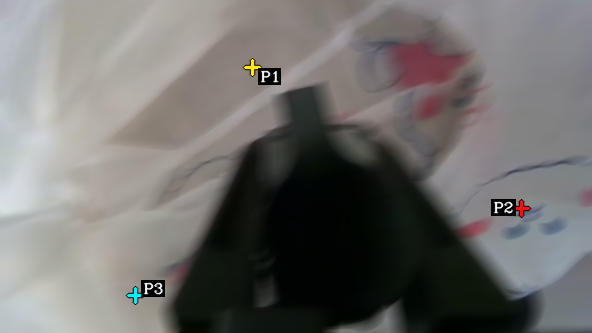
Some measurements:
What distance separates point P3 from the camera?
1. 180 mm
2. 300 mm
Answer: 1
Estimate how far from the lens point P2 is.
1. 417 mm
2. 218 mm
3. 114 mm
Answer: 3
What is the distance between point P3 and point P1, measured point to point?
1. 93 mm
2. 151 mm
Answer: 2
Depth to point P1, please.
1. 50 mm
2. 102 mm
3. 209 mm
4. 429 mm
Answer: 3
